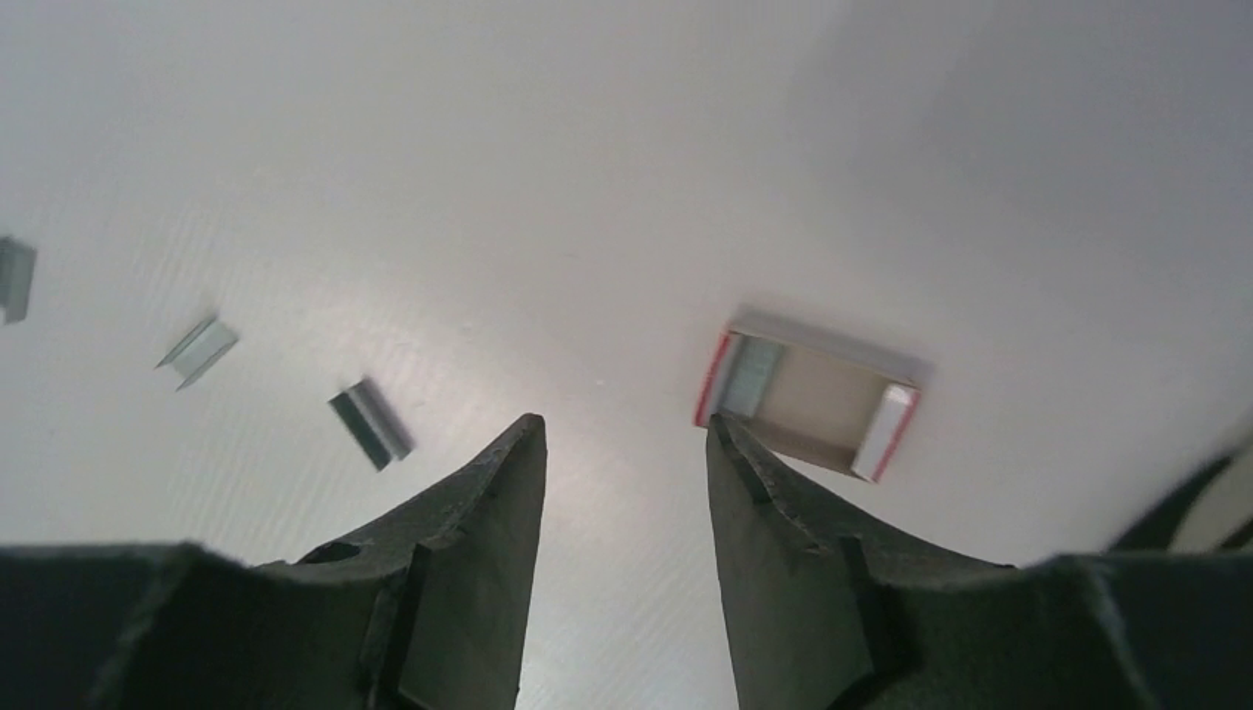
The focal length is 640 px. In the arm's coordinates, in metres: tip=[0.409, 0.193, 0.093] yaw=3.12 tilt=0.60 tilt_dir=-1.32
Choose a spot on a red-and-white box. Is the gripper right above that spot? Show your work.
Red-and-white box: pixel (816, 388)
Going straight down, the gripper lands at: (666, 332)
Offset right in the picture ≈ 0.054 m
Offset up in the picture ≈ -0.018 m
Picture right, in the arm's axes = (cos(yaw), sin(yaw)) = (cos(3.12), sin(3.12)) = (-1.000, 0.022)
Picture up, in the arm's axes = (-sin(yaw), cos(yaw)) = (-0.022, -1.000)
Move = offset right · picture right + offset up · picture up = 0.054 · (-1.000, 0.022) + (-0.018) · (-0.022, -1.000) = (-0.054, 0.019) m
Goal = tip + move = (0.409, 0.193) + (-0.054, 0.019) = (0.355, 0.212) m
Distance to move = √((-0.054)² + 0.019²) = 0.057 m
Lined up (within 0.02 m)? 0.057 ≥ 0.02, so no
